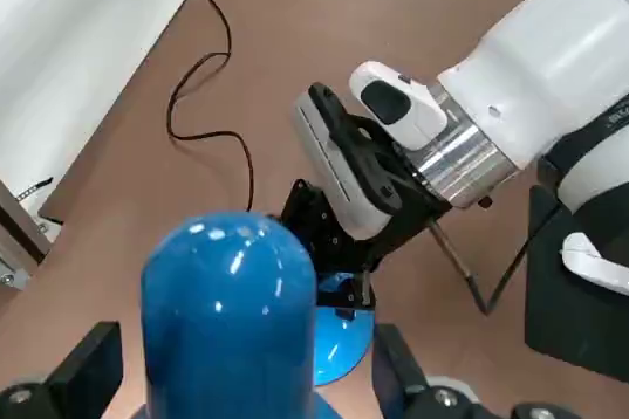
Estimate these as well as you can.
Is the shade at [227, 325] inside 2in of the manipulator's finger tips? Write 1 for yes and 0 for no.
1
